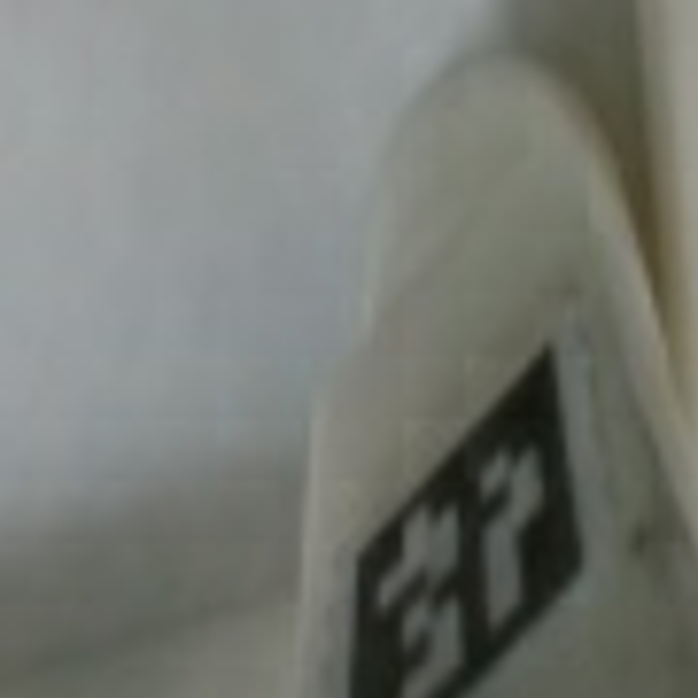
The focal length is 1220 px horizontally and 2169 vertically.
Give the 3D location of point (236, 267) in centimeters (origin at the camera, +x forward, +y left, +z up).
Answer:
(15.4, 1.4, 0.6)

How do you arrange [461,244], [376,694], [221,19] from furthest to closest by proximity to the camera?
1. [221,19]
2. [461,244]
3. [376,694]

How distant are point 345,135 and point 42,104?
0.117ft

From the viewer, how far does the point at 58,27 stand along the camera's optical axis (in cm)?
14.7

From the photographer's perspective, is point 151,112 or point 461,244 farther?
point 151,112

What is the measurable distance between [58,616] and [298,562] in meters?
0.03

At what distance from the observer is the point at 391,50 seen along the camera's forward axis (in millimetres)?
146

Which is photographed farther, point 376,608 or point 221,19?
point 221,19

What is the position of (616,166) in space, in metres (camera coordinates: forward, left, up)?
(0.145, -0.032, 0.012)

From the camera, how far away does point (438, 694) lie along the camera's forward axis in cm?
8.6

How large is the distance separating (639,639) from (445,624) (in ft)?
0.06

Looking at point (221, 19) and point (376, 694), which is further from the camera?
point (221, 19)

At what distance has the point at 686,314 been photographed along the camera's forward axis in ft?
0.41

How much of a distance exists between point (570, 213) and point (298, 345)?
1.91 inches

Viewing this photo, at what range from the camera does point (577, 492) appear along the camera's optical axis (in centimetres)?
8.7

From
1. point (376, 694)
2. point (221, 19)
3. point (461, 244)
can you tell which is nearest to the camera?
point (376, 694)

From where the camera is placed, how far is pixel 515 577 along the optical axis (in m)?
0.09

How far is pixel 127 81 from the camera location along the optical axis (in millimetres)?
149

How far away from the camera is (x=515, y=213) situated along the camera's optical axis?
0.12m

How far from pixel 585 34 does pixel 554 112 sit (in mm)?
11

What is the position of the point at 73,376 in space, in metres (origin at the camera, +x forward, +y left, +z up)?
(0.158, 0.034, -0.002)

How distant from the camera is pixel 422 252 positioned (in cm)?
12.8
